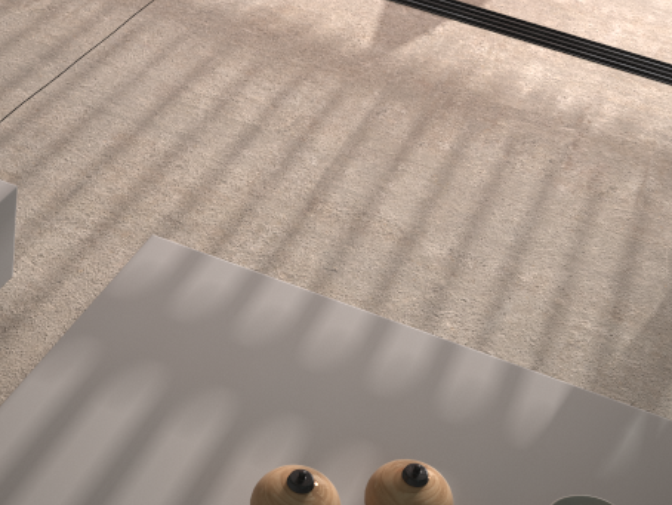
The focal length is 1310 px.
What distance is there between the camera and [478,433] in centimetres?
198

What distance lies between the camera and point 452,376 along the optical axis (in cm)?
207

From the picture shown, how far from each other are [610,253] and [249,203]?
2.59ft

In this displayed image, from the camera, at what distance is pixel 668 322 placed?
2.69 metres

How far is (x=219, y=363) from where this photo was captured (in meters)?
2.01

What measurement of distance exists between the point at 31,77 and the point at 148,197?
1.76 ft

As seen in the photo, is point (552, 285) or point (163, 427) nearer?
point (163, 427)

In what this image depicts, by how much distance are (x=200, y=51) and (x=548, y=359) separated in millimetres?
1276

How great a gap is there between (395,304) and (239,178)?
0.49 m

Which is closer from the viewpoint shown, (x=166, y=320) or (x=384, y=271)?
(x=166, y=320)

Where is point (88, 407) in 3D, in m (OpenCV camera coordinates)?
(-0.35, 0.22, 1.89)

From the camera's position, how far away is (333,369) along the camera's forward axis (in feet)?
6.70

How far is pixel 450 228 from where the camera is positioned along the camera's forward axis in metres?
2.83

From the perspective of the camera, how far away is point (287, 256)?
8.73 ft

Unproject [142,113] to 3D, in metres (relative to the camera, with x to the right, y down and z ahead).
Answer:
(-0.45, -0.32, 3.01)

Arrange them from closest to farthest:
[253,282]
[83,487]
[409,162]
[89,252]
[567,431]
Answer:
[83,487] < [567,431] < [253,282] < [89,252] < [409,162]

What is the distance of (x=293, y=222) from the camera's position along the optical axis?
2760 mm

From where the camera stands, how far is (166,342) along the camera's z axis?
2028mm

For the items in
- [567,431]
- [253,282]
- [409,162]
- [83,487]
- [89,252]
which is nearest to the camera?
[83,487]

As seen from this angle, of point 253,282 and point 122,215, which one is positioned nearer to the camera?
point 253,282

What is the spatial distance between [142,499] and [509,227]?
132 cm

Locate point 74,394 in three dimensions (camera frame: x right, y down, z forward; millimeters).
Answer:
(-372, 199, 1911)

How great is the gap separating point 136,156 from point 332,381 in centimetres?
103
